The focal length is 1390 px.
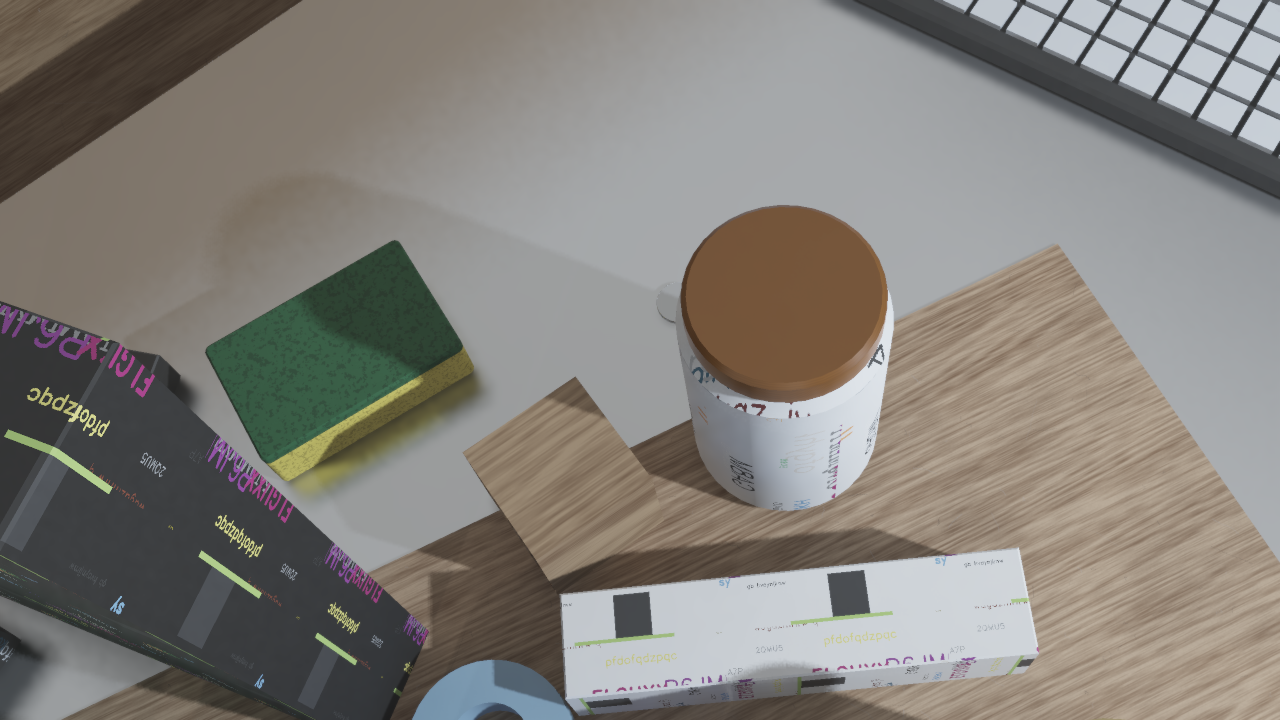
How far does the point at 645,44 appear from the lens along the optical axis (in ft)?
2.258

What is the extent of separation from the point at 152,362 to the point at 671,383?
230 mm

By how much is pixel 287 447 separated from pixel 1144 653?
358 millimetres

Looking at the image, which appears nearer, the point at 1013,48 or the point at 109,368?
the point at 109,368

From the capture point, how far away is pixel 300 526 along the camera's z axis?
0.430m

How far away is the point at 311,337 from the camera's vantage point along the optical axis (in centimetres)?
60.7

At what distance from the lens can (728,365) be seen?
470 mm

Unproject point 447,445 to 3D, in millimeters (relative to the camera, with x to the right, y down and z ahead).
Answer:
(-85, 38, 613)

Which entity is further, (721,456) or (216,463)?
(721,456)

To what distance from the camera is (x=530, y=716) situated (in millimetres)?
542

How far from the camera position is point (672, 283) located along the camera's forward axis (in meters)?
0.632

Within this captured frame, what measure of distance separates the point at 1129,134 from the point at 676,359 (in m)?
0.235

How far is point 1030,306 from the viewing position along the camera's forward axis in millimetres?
611

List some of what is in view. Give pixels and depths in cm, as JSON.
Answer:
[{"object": "jar", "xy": [784, 354], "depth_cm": 46.9}, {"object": "box", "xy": [797, 632], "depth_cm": 52.5}]

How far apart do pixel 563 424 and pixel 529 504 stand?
3.5 centimetres

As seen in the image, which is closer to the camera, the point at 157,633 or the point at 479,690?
the point at 157,633

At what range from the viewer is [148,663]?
58.7 cm

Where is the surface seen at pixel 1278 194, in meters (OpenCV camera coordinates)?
(0.283, -0.073, 0.618)
